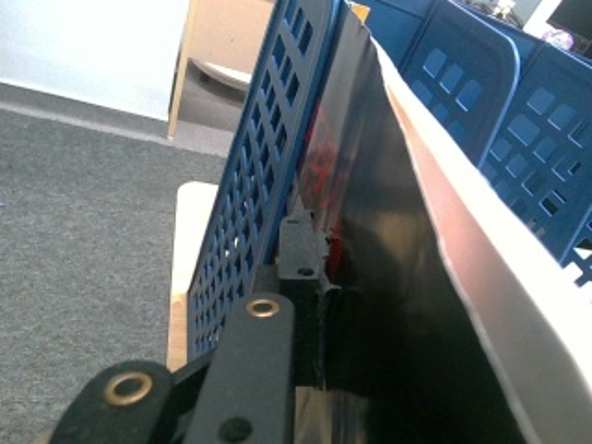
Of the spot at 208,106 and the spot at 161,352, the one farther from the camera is the spot at 208,106.
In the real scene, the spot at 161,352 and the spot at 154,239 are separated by 353 mm, point to point.
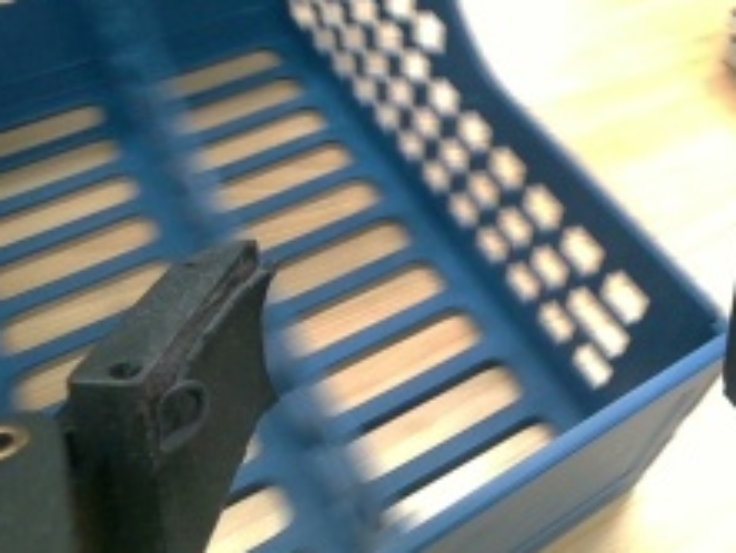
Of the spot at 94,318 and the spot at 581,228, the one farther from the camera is the spot at 94,318.
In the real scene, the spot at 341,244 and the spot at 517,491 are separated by 154 mm, point to point.
